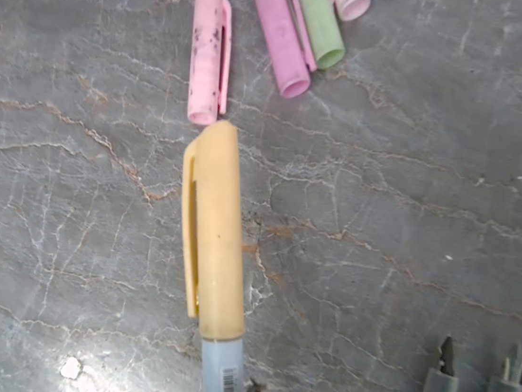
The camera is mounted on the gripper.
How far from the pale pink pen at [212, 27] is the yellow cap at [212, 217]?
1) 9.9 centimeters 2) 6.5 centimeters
1
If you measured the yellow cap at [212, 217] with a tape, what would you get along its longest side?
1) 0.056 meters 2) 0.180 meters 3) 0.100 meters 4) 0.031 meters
1
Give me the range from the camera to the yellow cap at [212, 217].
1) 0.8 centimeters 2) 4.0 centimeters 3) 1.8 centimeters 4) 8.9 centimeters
4
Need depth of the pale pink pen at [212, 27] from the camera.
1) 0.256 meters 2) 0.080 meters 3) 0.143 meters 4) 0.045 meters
3
